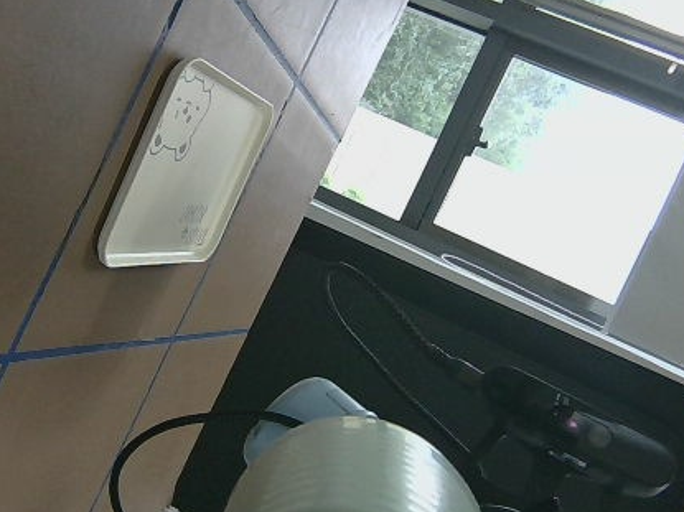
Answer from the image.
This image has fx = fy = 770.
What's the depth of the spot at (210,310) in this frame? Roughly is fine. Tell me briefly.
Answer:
115 centimeters from the camera.
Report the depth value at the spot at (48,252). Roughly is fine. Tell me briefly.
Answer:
Close to 64 centimeters.
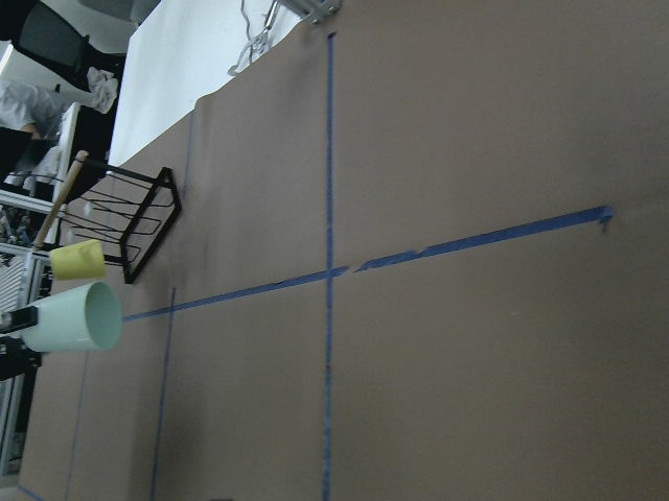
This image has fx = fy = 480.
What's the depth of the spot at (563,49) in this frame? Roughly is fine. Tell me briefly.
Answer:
42 centimeters from the camera.
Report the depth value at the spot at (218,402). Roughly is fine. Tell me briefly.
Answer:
Close to 70 centimeters.
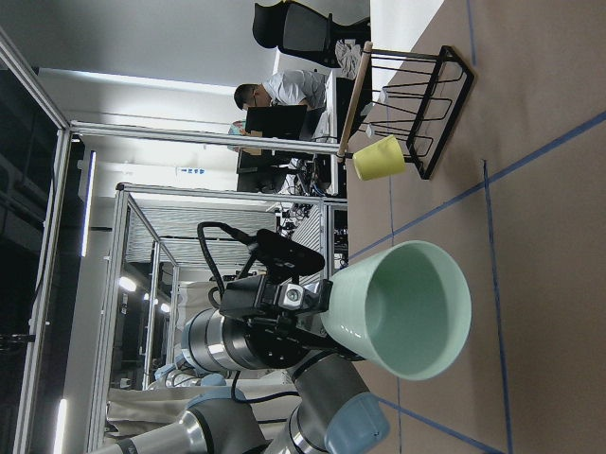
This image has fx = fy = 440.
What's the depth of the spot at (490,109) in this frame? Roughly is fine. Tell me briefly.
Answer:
68 centimeters from the camera.
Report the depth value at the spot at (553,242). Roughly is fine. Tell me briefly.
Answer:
Close to 54 centimeters.
